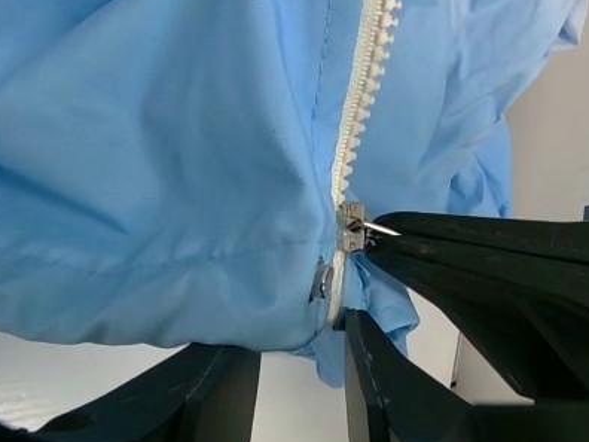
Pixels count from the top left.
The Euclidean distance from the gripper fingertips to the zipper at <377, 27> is 2.9 inches.
